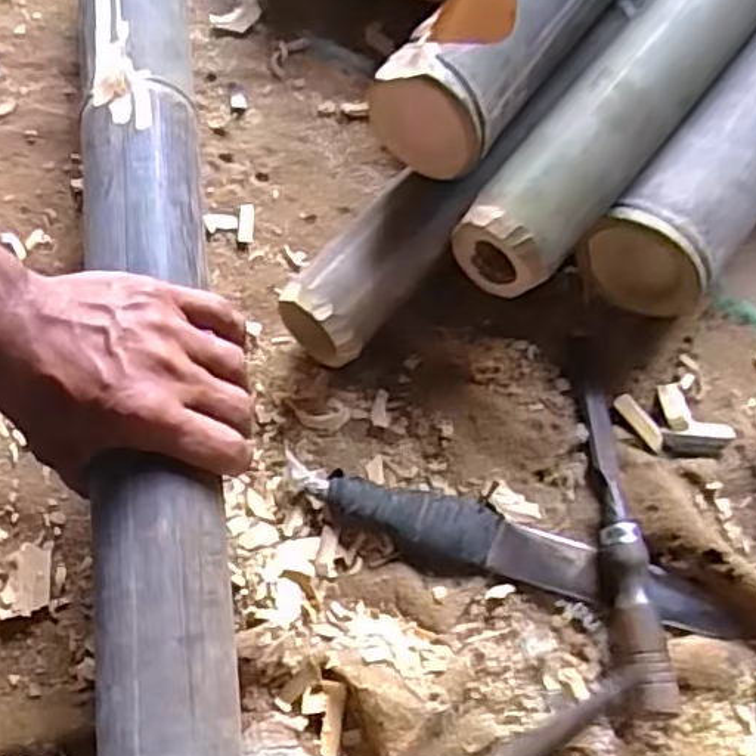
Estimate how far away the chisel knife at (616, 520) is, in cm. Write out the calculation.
Opposite edges: (578, 359), (656, 717)
Actual size parallel to the image plane ≈ 21.6 cm
Size in the image = √((656 - 578)² + (717 - 359)²) = 366 px
Focal length ≈ 820 px
Depth = focal length · actual size / size in the image = 820 · 21.6 / 366 = 48.4 cm
